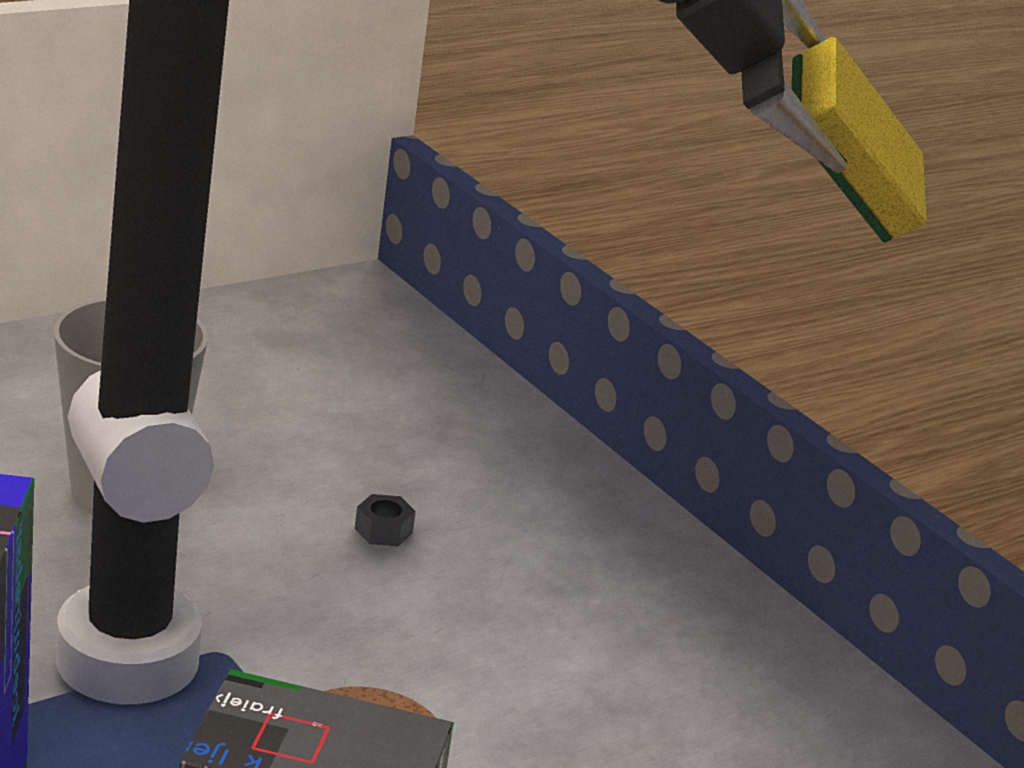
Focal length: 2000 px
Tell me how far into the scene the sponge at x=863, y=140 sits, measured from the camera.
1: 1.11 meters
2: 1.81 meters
1
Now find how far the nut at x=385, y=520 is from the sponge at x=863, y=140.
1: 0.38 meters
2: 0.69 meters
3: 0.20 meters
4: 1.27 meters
1
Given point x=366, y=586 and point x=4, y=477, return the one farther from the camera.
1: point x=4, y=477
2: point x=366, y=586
2
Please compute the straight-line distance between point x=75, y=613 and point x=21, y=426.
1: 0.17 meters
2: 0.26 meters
2
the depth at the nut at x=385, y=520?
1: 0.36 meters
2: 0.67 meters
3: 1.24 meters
3
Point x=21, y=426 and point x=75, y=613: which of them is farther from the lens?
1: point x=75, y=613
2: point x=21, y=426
2
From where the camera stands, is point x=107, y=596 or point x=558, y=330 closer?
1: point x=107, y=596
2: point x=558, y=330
1
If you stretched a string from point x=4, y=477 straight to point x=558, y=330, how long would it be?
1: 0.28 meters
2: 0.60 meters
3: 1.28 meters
2
